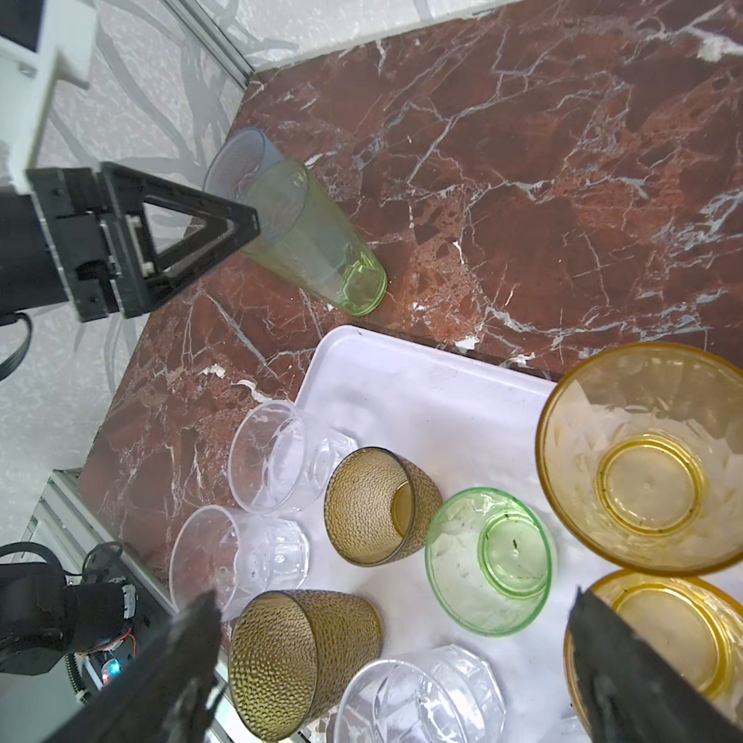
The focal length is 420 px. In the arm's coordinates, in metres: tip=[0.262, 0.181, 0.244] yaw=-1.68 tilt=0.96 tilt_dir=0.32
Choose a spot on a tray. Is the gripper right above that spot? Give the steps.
Tray: at (422, 399)
Going straight down, the gripper lands at: (542, 579)
Error right in the image ≈ -0.105 m
Error up in the image ≈ 0.131 m
Image right, in the arm's axes = (cos(yaw), sin(yaw)) = (cos(-1.68), sin(-1.68)) = (-0.109, -0.994)
Image up, in the arm's axes = (-sin(yaw), cos(yaw)) = (0.994, -0.109)
Move = error right · image right + error up · image up = -0.105 · (-0.109, -0.994) + 0.131 · (0.994, -0.109) = (0.142, 0.090) m
Target = tip + move = (0.262, 0.181) + (0.142, 0.090) = (0.404, 0.271) m
Distance to move = √(0.142² + 0.090²) = 0.168 m
Lined up (within 0.02 m)? 0.168 ≥ 0.02, so no
